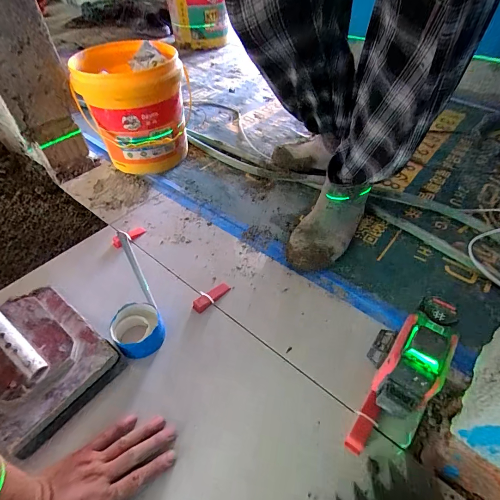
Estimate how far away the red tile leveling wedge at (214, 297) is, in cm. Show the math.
Endpoints: (193, 309), (226, 284)
True span ≈ 7.4 cm
Span in the image = √((226 − 193)² + (309 − 284)²) = 41 px
Focal length ≈ 320 px
Distance from the camera = focal length × true span ÷ span in the image = 320 × 7.4 ÷ 41 = 57.8 cm
